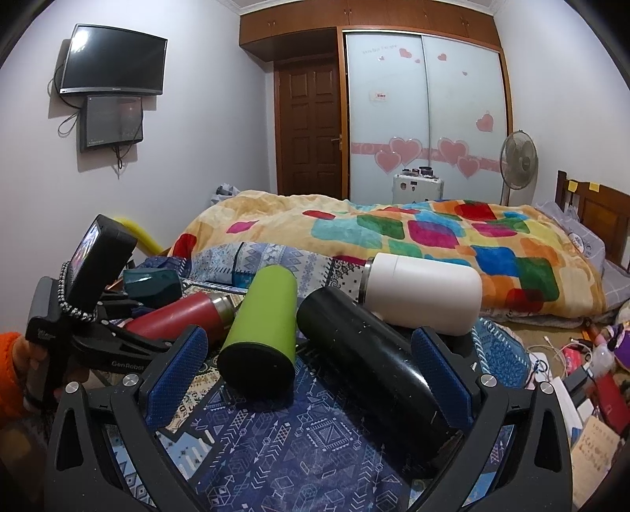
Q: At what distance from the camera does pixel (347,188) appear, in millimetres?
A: 2048
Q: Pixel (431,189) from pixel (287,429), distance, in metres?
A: 1.706
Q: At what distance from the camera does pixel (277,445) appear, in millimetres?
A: 144
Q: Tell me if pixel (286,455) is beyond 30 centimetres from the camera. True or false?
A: false
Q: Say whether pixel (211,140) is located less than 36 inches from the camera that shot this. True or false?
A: false
